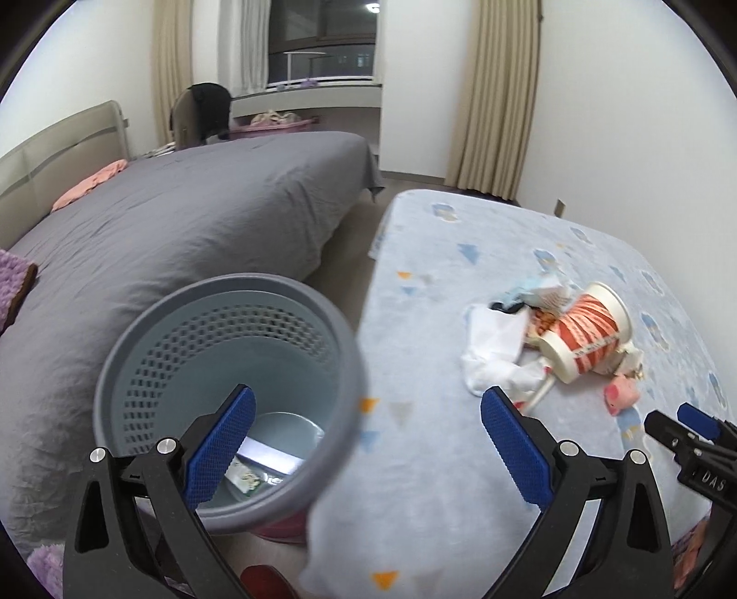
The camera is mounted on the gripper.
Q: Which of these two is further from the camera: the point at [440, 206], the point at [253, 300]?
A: the point at [440, 206]
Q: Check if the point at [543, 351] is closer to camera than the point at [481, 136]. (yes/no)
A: yes
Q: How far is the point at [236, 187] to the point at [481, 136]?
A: 172.7 centimeters
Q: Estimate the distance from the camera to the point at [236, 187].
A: 52.5 centimeters
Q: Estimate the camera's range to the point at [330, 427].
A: 17.3 centimeters
